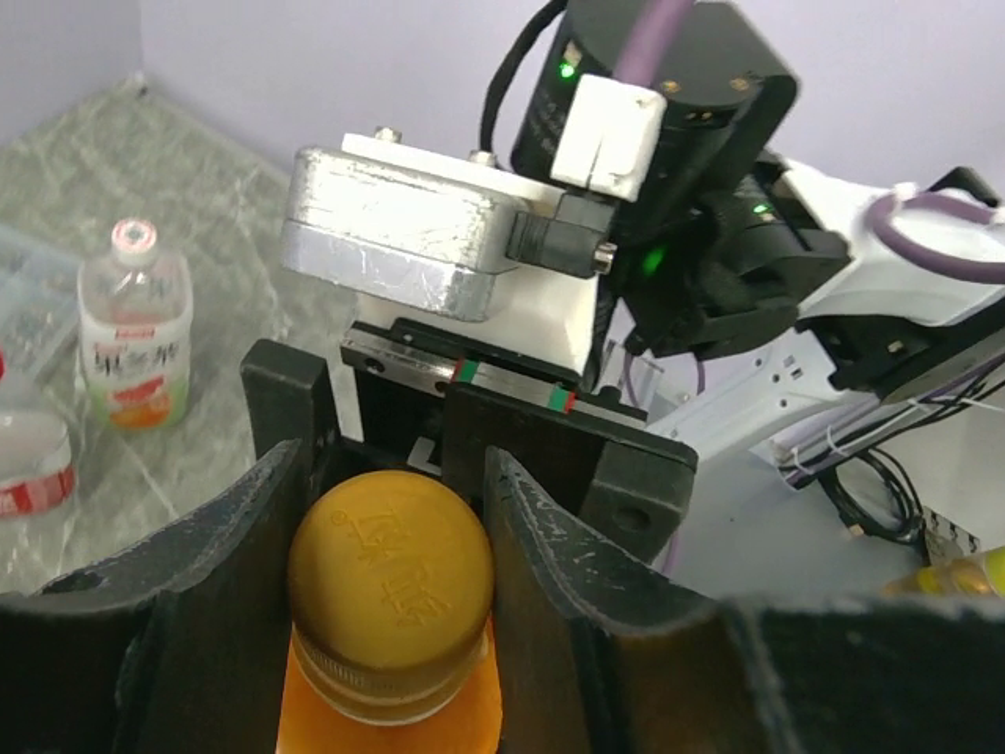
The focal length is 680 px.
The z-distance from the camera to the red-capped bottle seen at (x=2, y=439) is 44.7 cm.
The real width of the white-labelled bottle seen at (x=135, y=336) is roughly 7.8 cm.
